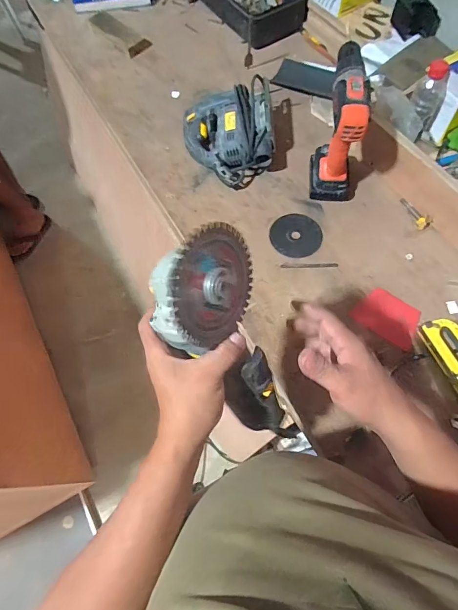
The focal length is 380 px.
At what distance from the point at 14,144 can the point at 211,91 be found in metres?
1.58

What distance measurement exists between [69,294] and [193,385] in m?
1.67

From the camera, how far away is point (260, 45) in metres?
1.04

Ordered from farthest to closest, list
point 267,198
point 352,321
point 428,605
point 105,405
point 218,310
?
point 105,405, point 267,198, point 352,321, point 218,310, point 428,605

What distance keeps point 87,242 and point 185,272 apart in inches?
74.29

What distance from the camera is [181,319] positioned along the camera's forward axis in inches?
11.13

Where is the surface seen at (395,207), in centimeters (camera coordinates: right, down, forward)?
(33.1, -19.5, 75.4)

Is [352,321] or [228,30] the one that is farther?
[228,30]

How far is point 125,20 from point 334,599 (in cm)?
131.0

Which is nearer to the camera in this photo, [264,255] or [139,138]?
[264,255]

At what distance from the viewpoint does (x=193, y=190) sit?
2.591 ft

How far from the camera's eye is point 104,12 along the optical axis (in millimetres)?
1024

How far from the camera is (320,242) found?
0.73 m

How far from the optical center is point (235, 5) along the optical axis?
99.9 cm

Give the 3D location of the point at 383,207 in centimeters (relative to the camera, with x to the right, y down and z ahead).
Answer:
(31.1, -19.7, 76.2)

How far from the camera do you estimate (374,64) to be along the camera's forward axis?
2.754 ft

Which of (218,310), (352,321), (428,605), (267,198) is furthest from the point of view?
(267,198)

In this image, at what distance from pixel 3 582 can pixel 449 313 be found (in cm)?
168.4

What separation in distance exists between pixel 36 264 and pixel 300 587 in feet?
5.77

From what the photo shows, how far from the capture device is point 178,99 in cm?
91.8

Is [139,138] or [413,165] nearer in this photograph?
[413,165]

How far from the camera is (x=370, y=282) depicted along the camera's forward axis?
26.94 inches

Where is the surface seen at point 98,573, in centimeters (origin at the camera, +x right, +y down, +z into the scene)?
(-10.9, 22.5, 31.7)
